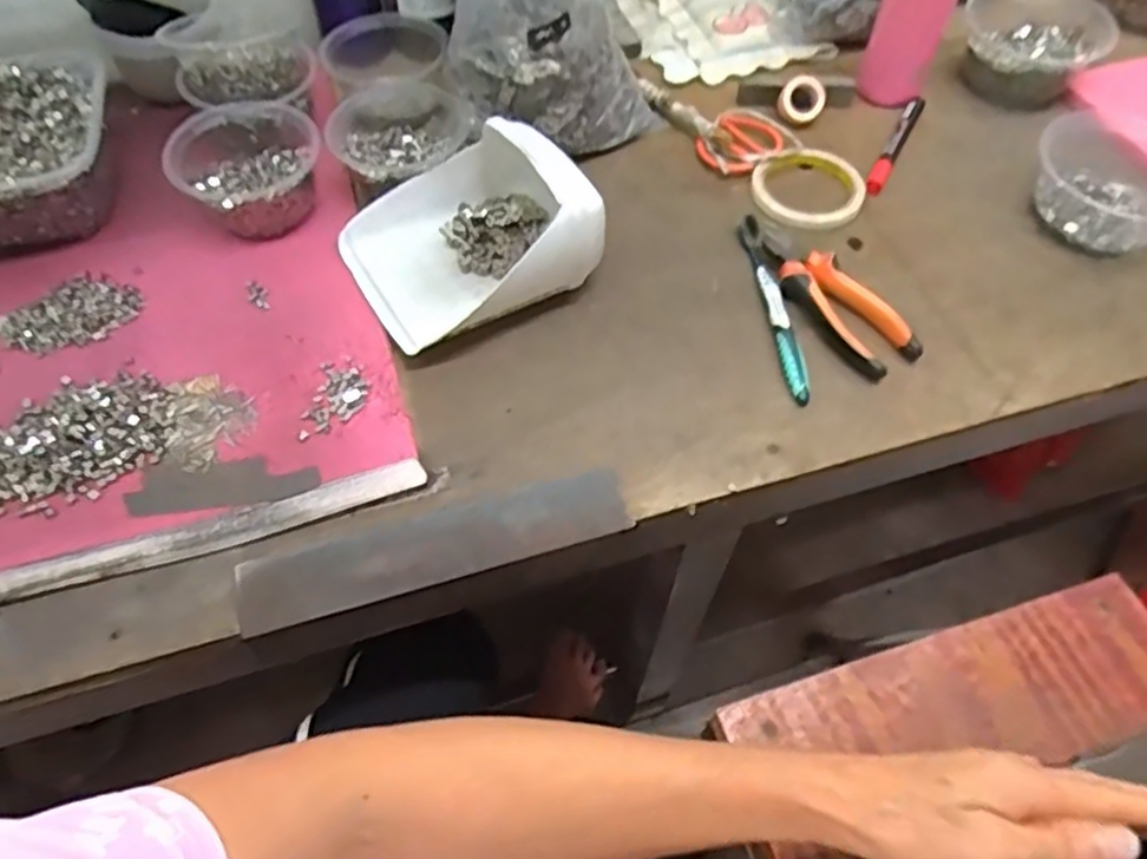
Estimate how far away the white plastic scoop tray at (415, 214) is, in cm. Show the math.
Edges: (378, 319), (584, 174)
Real span across the view ≈ 19.2 cm
Span in pixels = √((584 − 378)² + (319 − 174)²) = 252 px
Focal length ≈ 770 px
Distance from the camera = focal length × real span / span in pixels = 770 × 19.2 / 252 = 58.7 cm
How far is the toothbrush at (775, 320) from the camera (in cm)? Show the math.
Edges: (745, 216), (805, 406)
Real span across the view ≈ 15.5 cm
Span in pixels = √((805 − 745)² + (406 − 216)²) = 199 px
Distance from the camera = focal length × real span / span in pixels = 770 × 15.5 / 199 = 60.0 cm
